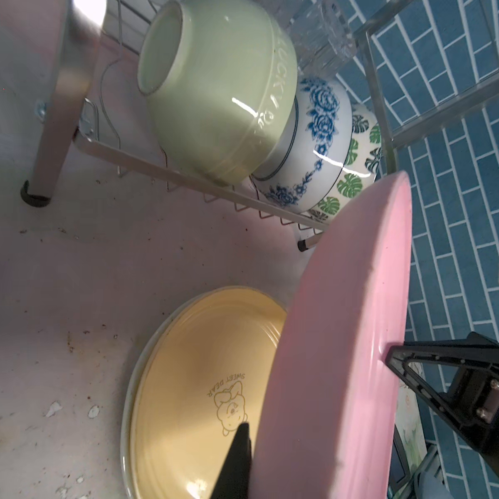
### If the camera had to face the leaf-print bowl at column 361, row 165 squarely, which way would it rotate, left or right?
Right.

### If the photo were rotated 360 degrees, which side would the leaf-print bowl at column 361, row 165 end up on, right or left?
Right.

